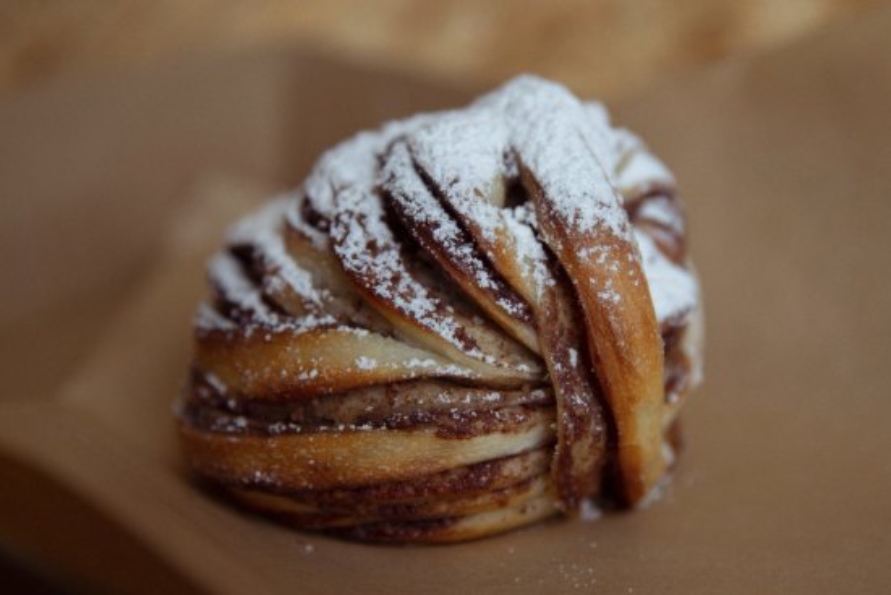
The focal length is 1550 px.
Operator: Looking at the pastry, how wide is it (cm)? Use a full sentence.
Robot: The breadth of the pastry is about 10.0 centimeters.
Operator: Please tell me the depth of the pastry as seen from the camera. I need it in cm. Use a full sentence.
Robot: The camera sees the pastry at a depth of 27.9 centimeters.
